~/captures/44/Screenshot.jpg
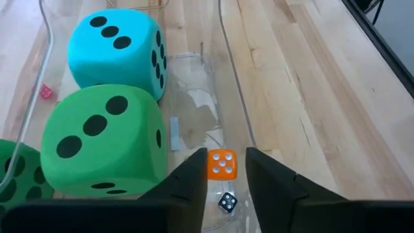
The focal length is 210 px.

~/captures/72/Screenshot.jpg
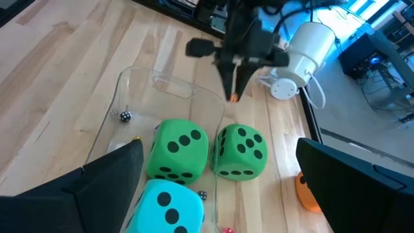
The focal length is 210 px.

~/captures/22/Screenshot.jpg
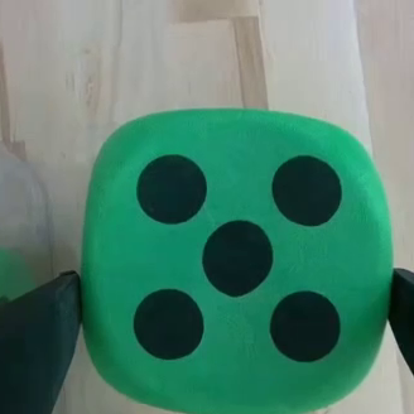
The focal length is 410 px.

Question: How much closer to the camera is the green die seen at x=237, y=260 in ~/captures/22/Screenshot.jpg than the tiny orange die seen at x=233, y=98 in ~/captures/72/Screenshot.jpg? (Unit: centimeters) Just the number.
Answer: 29.6

